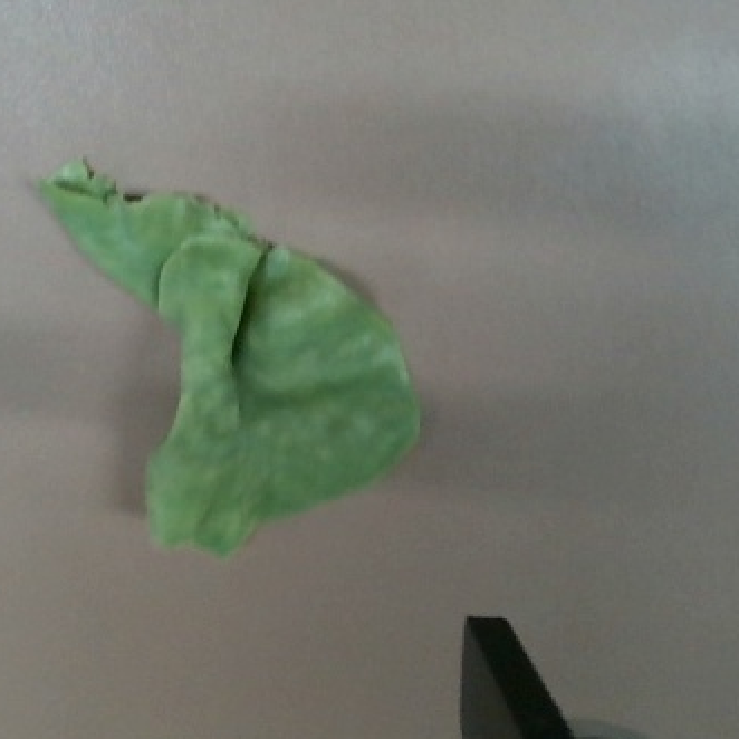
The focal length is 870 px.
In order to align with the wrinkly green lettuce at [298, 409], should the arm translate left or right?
right
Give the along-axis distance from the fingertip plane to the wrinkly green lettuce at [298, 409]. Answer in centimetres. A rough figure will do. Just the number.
12
